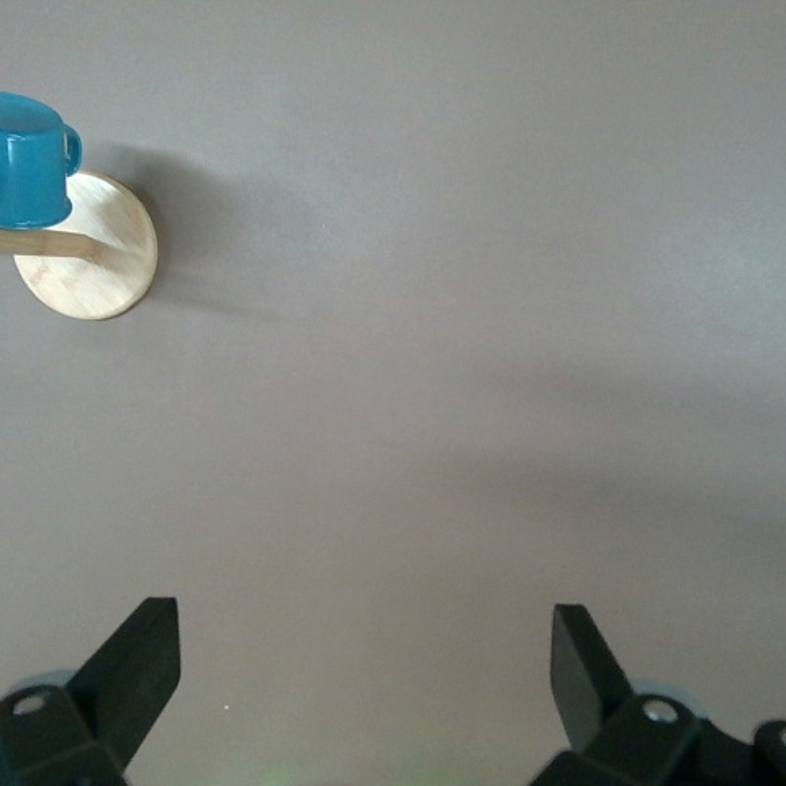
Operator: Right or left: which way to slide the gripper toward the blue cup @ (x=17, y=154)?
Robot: left
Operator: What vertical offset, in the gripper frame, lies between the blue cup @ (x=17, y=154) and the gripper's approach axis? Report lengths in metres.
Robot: 0.201 up
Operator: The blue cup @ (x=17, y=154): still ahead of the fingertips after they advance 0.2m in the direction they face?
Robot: yes
